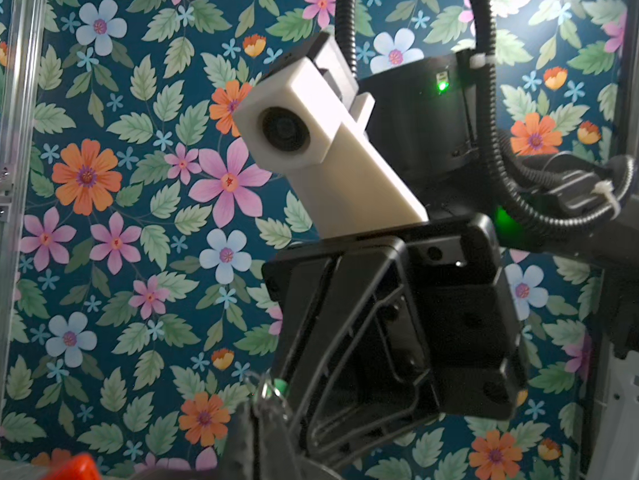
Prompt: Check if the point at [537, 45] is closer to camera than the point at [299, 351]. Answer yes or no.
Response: No

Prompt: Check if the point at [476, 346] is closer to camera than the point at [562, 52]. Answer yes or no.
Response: Yes

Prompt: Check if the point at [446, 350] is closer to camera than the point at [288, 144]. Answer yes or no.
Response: No

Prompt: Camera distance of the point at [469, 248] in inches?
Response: 5.9 inches

